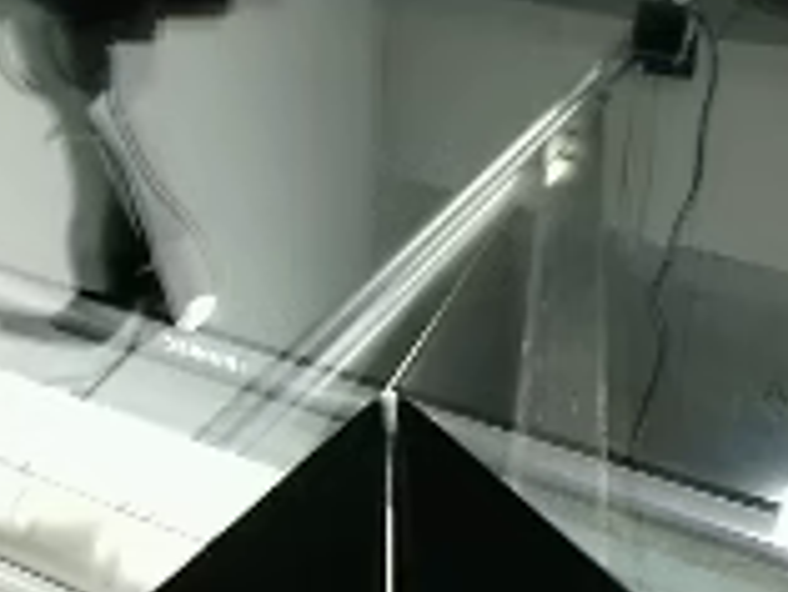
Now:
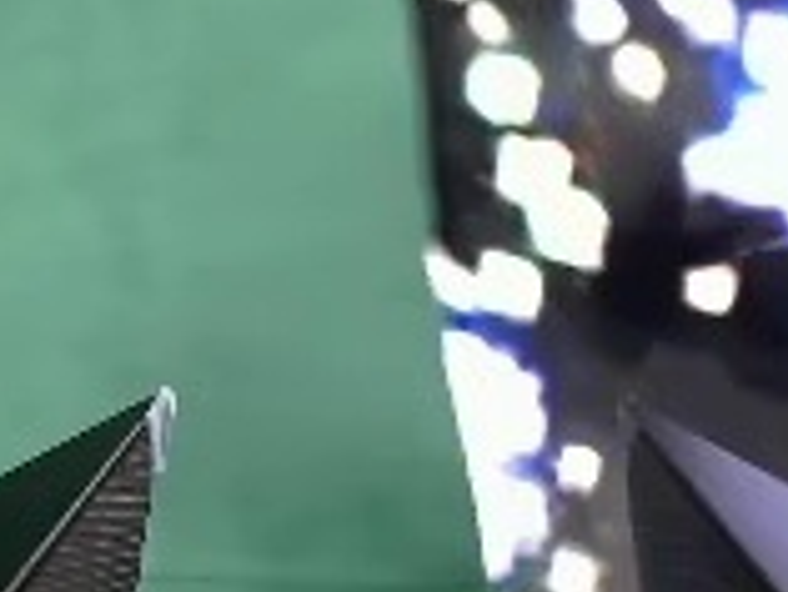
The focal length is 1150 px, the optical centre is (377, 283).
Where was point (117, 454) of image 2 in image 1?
on the gripper
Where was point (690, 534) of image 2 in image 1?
on the gripper
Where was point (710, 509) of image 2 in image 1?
on the gripper
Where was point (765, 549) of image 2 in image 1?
on the gripper
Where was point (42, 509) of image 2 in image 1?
on the gripper
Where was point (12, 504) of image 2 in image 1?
on the gripper
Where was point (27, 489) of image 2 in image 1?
on the gripper
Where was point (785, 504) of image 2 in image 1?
on the gripper
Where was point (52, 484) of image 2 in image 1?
on the gripper
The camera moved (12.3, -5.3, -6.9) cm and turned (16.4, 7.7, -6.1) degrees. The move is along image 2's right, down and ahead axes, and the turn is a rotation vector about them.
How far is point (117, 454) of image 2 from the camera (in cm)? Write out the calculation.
Same point in image 1: it moves with the camera, so can't triangulate
Depth by eye ≈ 14.6 cm
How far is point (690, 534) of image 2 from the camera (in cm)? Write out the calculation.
Same point in image 1: it moves with the camera, so can't triangulate
Depth by eye ≈ 13.9 cm
